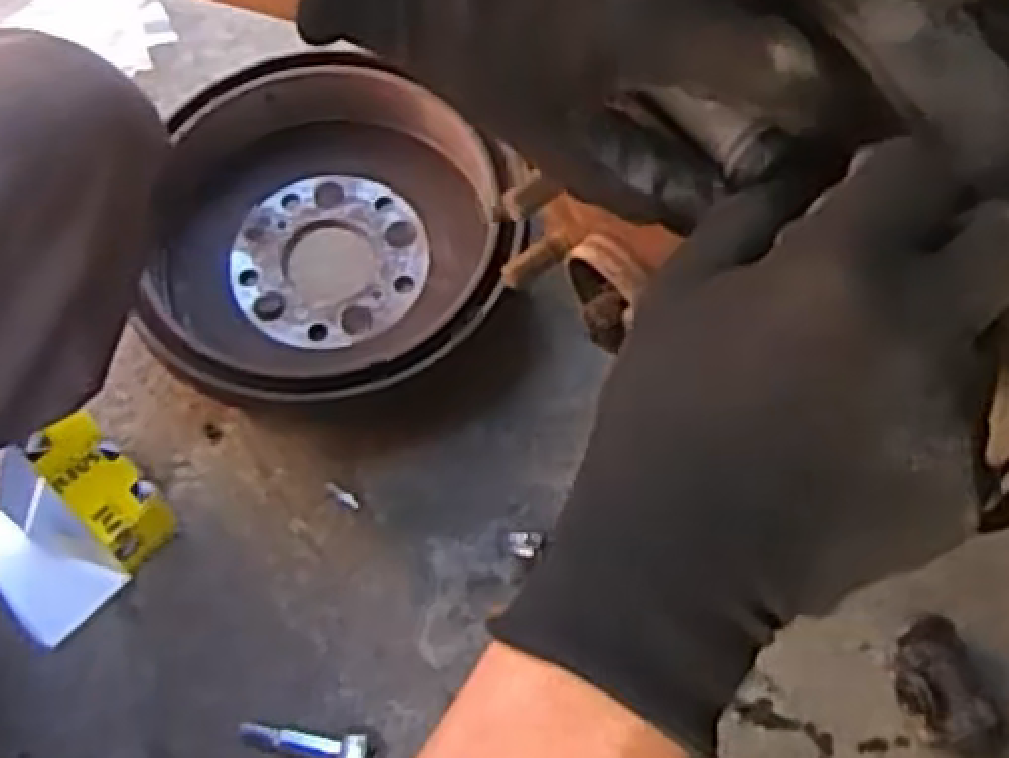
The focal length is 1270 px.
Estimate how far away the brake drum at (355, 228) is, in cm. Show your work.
Edge pixels: (157, 230), (528, 230)
True size: about 25.2 cm
Size in the image = 528 - 157 = 371 px
Depth = focal length * true size / size in the image = 1270 * 25.2 / 371 = 86.3 cm
